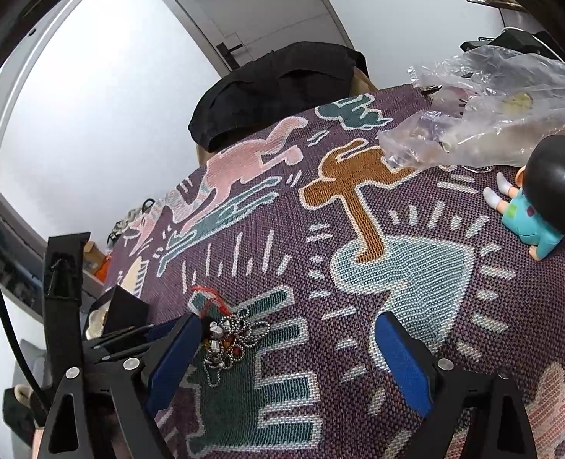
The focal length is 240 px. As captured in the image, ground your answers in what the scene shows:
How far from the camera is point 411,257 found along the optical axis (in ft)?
0.513

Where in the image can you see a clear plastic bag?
(493, 102)

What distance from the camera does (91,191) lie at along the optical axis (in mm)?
1579

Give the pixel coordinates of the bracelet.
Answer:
(233, 342)

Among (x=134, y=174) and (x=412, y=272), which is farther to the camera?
(x=134, y=174)

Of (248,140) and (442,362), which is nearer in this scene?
(442,362)

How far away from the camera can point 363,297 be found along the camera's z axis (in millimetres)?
156

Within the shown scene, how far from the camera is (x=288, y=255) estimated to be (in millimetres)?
220

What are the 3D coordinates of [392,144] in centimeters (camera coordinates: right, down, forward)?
(10.5, -8.4, 20.1)

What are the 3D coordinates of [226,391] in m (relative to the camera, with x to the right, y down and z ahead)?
(-0.046, 0.128, 0.152)

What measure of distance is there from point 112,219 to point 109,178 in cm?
44.9

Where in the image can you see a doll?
(539, 202)

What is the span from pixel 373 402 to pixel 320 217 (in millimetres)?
172

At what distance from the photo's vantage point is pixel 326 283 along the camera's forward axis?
0.591 feet

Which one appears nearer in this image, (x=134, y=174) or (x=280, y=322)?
(x=280, y=322)

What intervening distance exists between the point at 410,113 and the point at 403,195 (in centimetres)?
18.6

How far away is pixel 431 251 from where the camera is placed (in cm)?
15.0

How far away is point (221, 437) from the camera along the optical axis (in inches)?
4.81

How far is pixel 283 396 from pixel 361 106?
40.5cm

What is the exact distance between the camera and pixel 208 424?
135 millimetres
